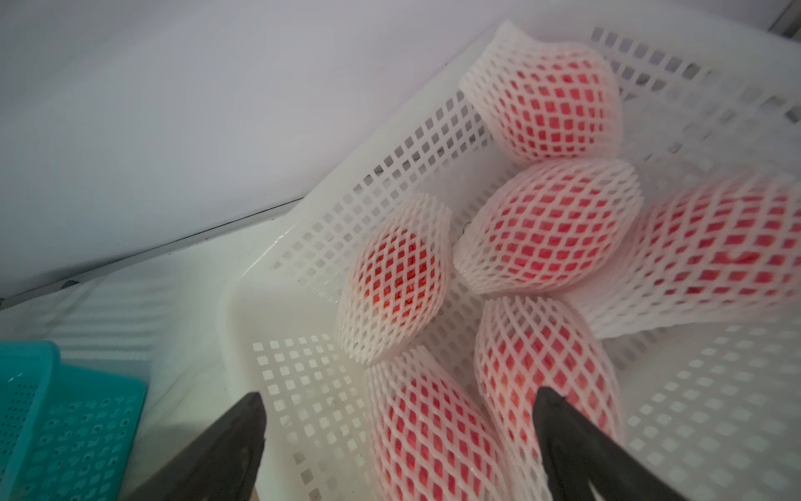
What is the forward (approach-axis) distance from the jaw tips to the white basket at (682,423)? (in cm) 4.4 centimeters
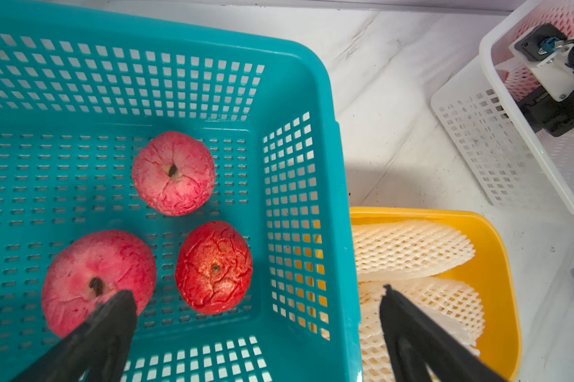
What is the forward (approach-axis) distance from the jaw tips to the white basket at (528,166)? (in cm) 18.9 centimeters
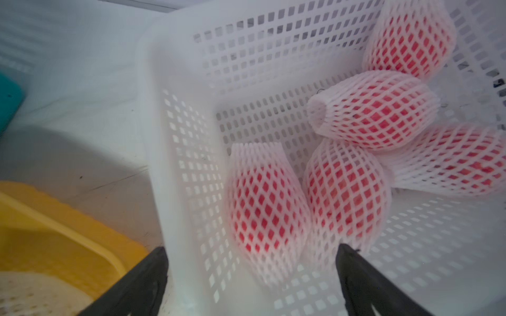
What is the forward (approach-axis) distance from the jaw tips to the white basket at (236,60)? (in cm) 15.2 centimeters
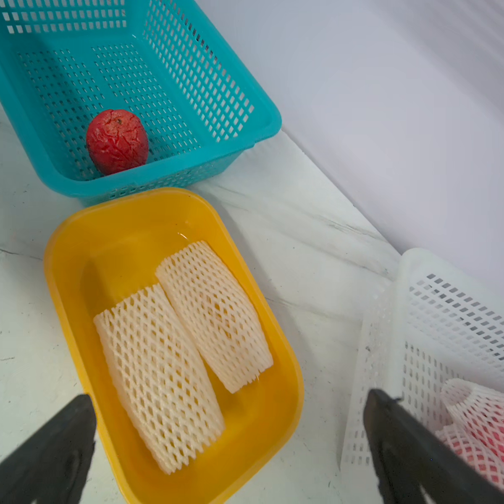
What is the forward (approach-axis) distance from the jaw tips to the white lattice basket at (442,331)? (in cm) 21.2 centimeters
